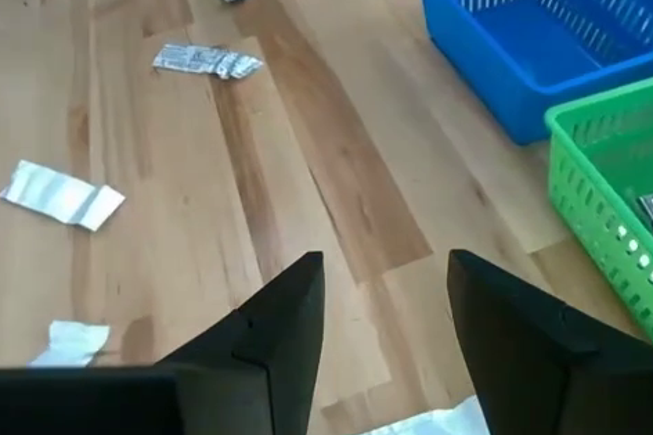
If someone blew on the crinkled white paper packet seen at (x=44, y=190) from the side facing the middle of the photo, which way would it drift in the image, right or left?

Left

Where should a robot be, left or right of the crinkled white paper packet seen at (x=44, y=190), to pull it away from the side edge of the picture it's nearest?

Right

